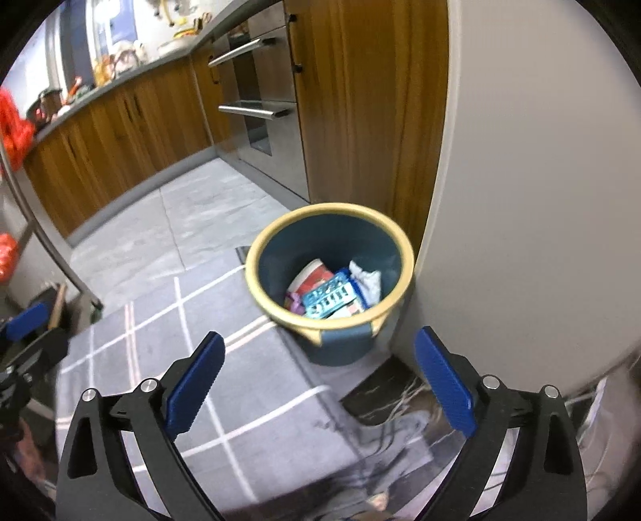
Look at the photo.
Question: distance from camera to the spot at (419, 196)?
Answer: 38.7 cm

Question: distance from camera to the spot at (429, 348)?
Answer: 9.3 cm

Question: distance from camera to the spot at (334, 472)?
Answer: 20.0 cm

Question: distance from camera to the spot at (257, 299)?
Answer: 32.7 cm

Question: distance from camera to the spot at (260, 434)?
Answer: 23.2 cm

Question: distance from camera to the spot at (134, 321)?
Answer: 35.1 cm

